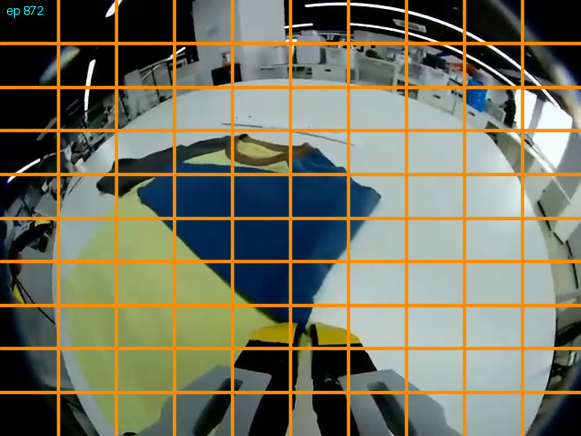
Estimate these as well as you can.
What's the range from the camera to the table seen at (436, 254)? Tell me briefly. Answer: Maybe 146 mm.
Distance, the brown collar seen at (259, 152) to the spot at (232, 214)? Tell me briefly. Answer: I get 118 mm.
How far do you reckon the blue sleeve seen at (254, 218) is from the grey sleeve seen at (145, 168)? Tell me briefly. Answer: About 292 mm, straight-line.
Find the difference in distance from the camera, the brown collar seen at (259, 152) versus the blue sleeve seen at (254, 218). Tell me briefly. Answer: About 75 mm.
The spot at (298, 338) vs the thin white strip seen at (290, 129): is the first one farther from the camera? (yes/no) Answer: no
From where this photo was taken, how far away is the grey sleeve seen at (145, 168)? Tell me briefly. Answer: 262 mm or so.
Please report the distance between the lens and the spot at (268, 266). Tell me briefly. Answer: Looks like 139 mm.
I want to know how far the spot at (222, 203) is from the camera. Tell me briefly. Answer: Maybe 181 mm.
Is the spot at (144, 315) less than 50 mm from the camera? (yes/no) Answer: no
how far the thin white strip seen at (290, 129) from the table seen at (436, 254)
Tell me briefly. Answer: Looks like 285 mm.
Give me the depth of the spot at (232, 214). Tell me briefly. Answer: 171 mm or so.
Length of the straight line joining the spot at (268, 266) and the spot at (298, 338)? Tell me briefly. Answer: Estimated: 66 mm.
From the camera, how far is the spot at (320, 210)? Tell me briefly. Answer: The depth is 171 mm.
